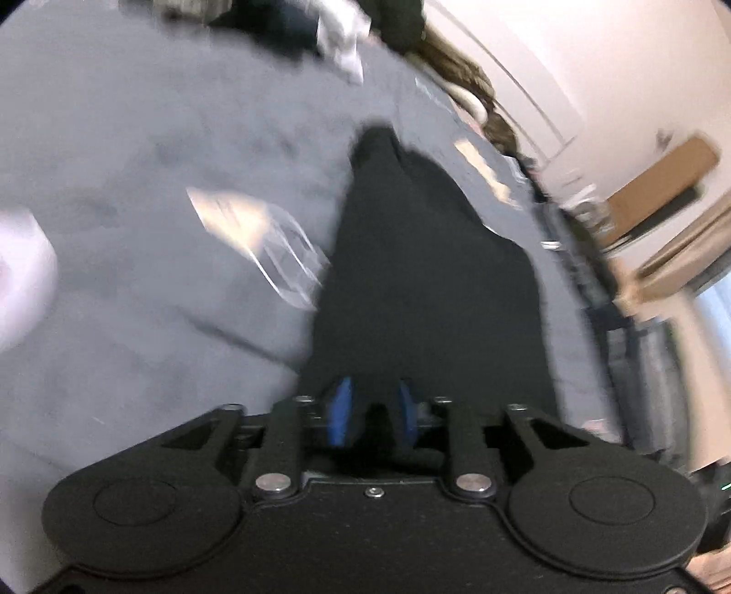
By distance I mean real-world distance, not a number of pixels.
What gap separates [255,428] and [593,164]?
7.425 feet

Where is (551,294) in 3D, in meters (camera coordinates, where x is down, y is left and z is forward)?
(-0.013, -0.330, 0.579)

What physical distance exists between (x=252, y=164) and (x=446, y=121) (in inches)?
29.54

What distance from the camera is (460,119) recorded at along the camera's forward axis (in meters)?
0.98

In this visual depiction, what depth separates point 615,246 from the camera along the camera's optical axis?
167.4 cm

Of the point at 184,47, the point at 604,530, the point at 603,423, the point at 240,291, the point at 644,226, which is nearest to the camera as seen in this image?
the point at 604,530

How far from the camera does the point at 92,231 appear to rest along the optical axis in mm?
106

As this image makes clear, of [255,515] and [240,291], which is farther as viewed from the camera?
[240,291]

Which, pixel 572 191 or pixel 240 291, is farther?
pixel 572 191

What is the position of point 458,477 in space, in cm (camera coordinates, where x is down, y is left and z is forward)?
(3.6, -1.7, 6.2)

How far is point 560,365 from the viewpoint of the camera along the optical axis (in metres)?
0.43

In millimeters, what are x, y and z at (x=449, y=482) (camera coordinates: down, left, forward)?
(36, -15, 61)

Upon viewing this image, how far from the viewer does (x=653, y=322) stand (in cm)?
56.8

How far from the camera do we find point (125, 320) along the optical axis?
104 millimetres

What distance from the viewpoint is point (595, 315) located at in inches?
26.16

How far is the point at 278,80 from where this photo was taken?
288mm

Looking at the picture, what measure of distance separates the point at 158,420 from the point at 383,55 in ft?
3.40

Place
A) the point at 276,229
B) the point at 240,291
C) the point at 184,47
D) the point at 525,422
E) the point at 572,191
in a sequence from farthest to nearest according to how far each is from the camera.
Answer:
the point at 572,191 > the point at 184,47 > the point at 276,229 > the point at 240,291 > the point at 525,422

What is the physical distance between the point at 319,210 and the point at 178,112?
0.12m

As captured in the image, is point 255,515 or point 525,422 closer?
point 255,515

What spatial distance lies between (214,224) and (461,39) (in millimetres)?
1653

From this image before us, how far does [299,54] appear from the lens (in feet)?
1.22

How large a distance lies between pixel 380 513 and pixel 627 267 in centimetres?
187.8
